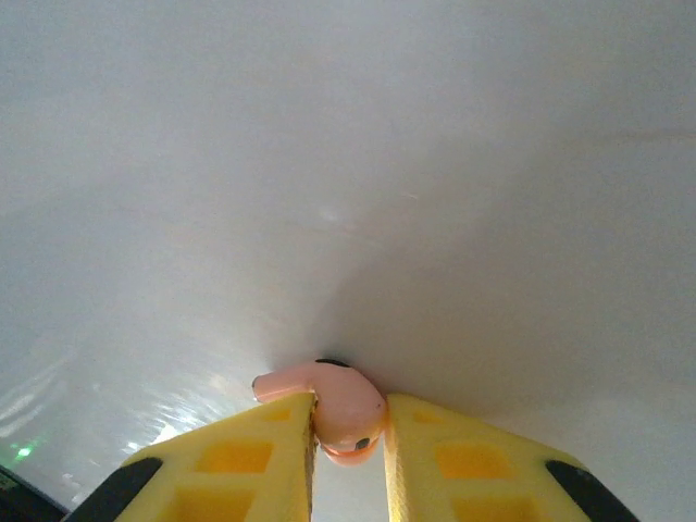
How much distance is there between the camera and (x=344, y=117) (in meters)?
0.067

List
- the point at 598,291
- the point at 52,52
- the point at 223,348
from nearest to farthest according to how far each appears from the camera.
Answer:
the point at 598,291
the point at 52,52
the point at 223,348

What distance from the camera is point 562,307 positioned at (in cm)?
6.7

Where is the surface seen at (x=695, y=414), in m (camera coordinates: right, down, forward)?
(0.054, 0.024, 0.066)

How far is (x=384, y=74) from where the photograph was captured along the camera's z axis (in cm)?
6.2

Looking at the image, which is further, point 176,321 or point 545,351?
point 176,321

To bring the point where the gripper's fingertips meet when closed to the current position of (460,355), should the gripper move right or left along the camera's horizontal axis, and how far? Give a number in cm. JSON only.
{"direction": "right", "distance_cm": 2.0}

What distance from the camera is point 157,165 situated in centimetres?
8.8

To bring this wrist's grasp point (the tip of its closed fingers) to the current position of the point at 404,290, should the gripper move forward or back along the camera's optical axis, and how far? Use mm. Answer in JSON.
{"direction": "back", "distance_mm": 17}

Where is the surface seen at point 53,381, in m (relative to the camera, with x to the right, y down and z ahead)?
(-0.110, 0.045, 0.159)

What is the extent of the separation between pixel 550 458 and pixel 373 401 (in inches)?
1.28

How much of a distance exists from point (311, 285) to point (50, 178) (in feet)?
0.240

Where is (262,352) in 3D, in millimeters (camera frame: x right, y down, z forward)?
(-20, 22, 101)

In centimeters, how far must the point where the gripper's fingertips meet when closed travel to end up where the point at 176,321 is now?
5.1

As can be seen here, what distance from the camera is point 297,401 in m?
0.084

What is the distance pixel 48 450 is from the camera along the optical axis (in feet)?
0.649

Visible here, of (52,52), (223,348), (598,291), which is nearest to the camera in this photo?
(598,291)

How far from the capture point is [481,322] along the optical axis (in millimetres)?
74

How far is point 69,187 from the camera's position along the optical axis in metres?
0.103

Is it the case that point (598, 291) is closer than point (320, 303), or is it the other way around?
point (598, 291)

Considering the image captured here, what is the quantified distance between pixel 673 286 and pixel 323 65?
0.195 ft

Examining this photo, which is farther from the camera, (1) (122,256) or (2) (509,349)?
(1) (122,256)

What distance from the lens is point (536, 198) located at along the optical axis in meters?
0.061

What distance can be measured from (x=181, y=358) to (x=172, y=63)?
2.97 inches

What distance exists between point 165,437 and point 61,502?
0.470 feet

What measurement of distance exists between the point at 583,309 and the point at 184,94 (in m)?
0.077

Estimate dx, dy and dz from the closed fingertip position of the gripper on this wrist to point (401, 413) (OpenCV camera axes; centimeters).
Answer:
(0.9, -0.5, -1.5)
